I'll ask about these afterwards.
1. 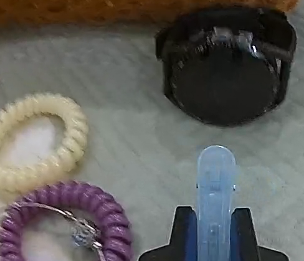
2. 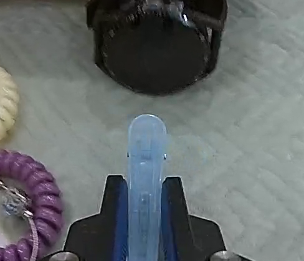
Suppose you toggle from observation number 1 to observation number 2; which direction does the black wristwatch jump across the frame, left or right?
left

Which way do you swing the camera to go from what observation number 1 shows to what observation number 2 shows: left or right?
right

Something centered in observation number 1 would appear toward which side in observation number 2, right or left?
left

